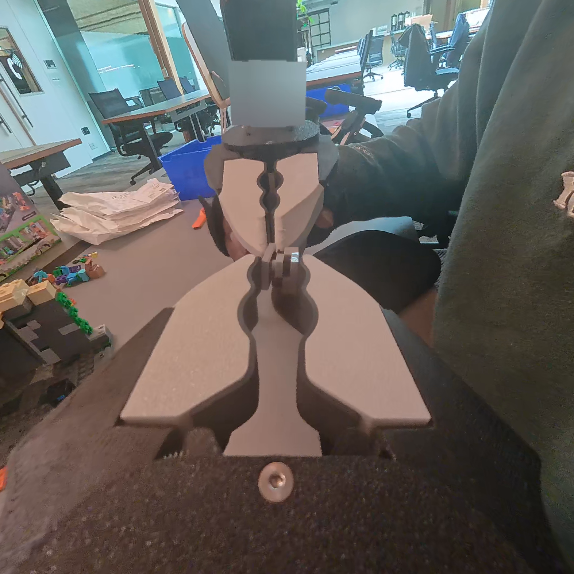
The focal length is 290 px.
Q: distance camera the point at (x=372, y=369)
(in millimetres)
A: Looks like 75 mm.
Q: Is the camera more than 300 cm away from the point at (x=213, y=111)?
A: yes
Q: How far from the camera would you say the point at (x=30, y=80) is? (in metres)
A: It's roughly 4.313 m from the lens.
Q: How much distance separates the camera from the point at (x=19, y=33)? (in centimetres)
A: I'd estimate 411.1 cm.
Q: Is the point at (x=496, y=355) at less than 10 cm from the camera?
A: no
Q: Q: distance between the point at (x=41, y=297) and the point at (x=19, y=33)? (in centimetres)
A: The distance is about 648.7 cm.
